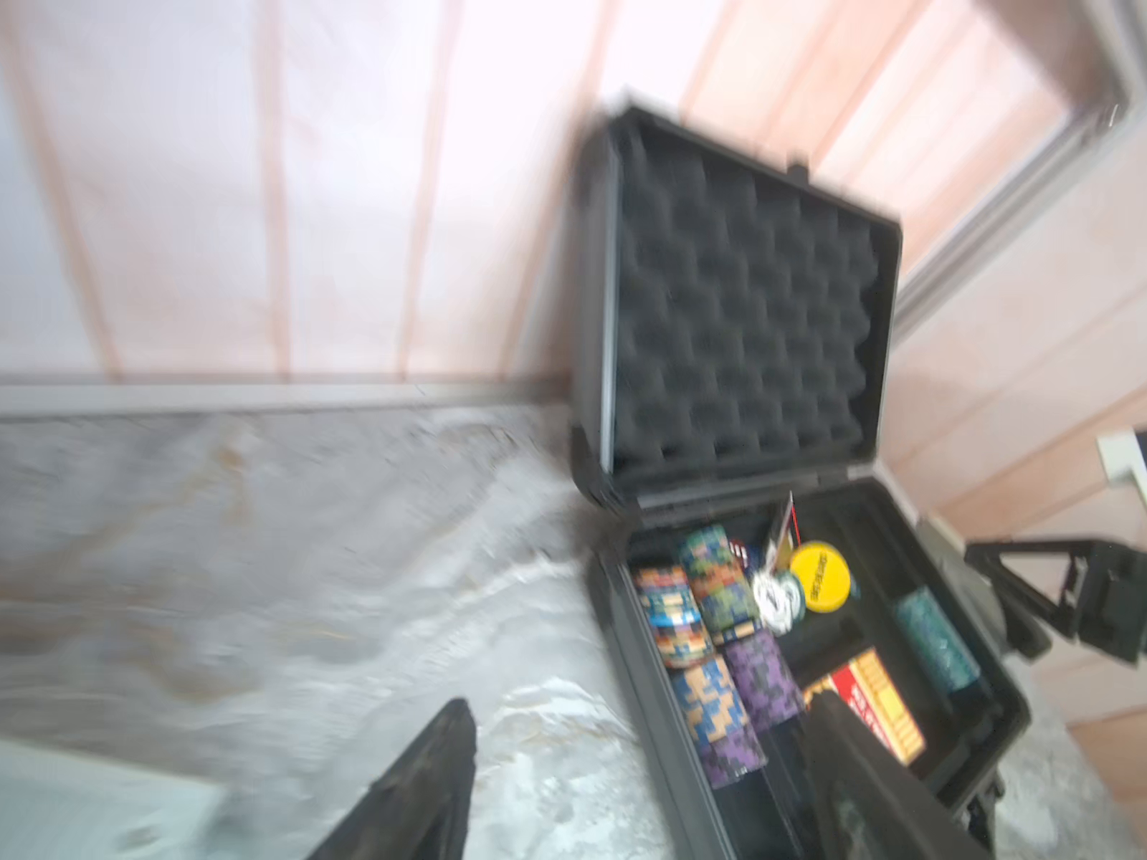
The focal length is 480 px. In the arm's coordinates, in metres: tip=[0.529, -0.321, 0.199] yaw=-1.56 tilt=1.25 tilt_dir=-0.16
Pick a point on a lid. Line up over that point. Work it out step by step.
Lid: at (748, 273)
Where the gripper would land: (457, 822)
Gap right in the image ≈ 0.099 m
Gap up in the image ≈ 0.284 m
Image right, in the arm's axes = (cos(yaw), sin(yaw)) = (cos(-1.56), sin(-1.56)) = (0.011, -1.000)
Image up, in the arm's axes = (-sin(yaw), cos(yaw)) = (1.000, 0.011)
Move = gap right × image right + gap up × image up = 0.099 × (0.011, -1.000) + 0.284 × (1.000, 0.011) = (0.285, -0.096) m
New position = tip + move = (0.529, -0.321) + (0.285, -0.096) = (0.814, -0.417) m
Distance to move = √(0.285² + (-0.096)²) = 0.301 m
Already lined up (within 0.02 m)? 0.301 ≥ 0.02, so no
